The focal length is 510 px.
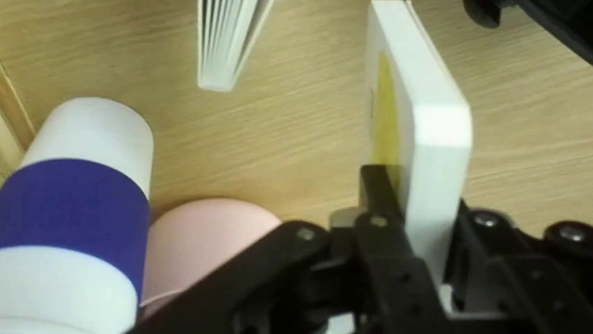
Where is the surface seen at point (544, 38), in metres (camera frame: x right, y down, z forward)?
(0.151, -0.078, 0.304)

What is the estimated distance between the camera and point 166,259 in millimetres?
331

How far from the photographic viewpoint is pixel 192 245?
0.336 metres

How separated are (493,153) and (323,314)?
0.930ft

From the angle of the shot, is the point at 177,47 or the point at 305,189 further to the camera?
the point at 305,189

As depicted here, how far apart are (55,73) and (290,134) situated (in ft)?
0.475

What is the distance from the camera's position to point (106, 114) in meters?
0.302

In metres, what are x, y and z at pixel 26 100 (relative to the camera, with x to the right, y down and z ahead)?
(-0.160, -0.040, 0.309)

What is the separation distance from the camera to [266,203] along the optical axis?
38.6cm

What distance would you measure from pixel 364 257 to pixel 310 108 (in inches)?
8.88

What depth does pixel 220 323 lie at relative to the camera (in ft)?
0.306

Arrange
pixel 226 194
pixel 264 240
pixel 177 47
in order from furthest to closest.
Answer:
1. pixel 226 194
2. pixel 177 47
3. pixel 264 240

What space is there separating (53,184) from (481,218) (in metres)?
0.205

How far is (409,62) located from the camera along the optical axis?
0.140 m

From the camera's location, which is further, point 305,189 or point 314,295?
point 305,189

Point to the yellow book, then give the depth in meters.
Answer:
(428,128), 0.121 meters

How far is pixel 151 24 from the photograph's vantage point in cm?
27.9

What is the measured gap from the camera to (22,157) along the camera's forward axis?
305 millimetres
